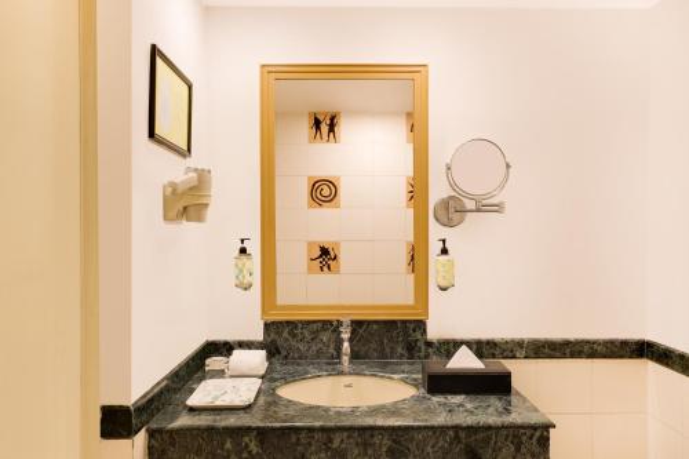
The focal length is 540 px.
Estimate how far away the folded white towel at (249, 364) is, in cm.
191.6
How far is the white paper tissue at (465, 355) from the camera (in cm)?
183.7
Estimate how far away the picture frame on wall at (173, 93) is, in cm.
164.3
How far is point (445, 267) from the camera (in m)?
2.059
